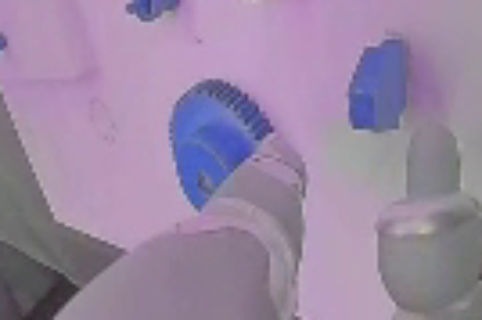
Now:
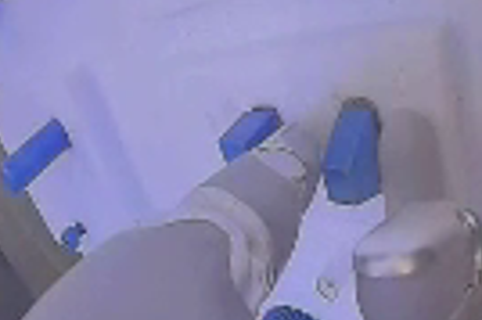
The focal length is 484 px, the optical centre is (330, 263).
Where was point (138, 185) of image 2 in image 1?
out of view
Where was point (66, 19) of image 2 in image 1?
out of view
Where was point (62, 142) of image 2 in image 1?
out of view
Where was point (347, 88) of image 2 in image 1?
out of view
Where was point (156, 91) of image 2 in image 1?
out of view
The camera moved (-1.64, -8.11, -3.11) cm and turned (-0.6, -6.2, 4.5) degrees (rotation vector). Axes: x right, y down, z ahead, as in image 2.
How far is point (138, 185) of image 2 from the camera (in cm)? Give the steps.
In image 1: out of view, so can't triangulate
Estimated depth ≈ 24.4 cm
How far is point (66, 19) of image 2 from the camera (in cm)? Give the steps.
In image 1: out of view, so can't triangulate
Estimated depth ≈ 19.8 cm
